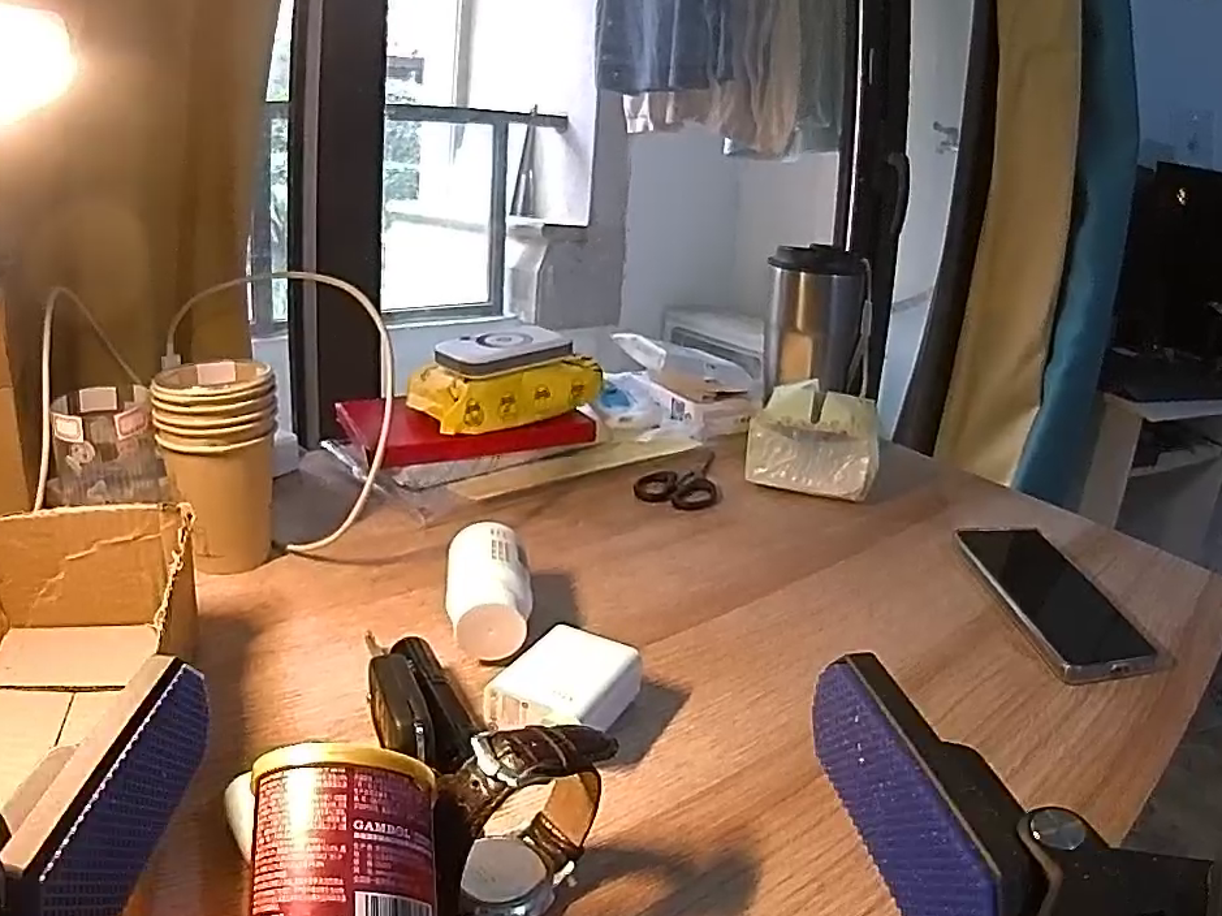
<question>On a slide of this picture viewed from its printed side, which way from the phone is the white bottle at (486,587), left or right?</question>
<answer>left</answer>
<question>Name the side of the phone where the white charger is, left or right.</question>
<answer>left</answer>
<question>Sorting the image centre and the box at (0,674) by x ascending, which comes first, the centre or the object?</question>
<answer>the object</answer>
